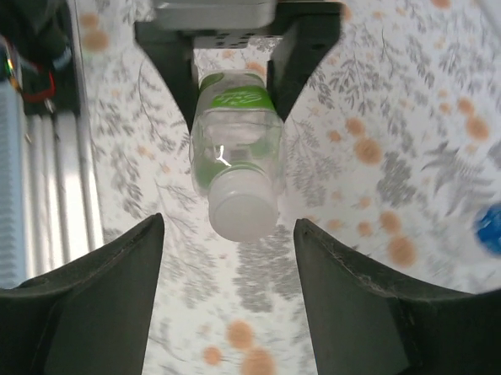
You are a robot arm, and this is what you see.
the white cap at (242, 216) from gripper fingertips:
0.8 cm
